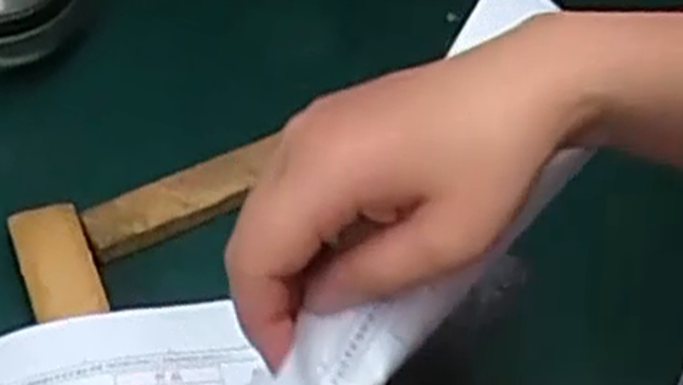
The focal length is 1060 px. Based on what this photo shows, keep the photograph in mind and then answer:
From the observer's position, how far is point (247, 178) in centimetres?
65.4

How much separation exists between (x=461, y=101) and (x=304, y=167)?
0.183ft

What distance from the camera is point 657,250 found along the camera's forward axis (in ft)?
2.252

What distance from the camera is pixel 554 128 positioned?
321 mm

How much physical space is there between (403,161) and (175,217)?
348 millimetres

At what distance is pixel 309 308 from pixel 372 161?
0.206 feet

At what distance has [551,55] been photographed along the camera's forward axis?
335mm

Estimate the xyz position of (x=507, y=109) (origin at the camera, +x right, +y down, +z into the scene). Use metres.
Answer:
(0.049, -0.024, 0.323)

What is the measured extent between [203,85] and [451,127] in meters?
0.667

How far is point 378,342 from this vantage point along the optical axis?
34.8 cm

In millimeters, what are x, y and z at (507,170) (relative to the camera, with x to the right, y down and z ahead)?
(48, -6, 315)

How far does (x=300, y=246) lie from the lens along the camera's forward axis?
0.310 metres

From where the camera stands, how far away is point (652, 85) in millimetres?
333

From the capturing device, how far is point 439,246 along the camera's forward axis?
31.4 cm

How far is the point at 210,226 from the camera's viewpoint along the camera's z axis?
0.648 meters

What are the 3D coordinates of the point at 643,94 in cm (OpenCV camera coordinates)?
(9.1, -3.0, 33.2)

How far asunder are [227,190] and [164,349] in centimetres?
12.2

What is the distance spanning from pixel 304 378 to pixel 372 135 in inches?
3.17
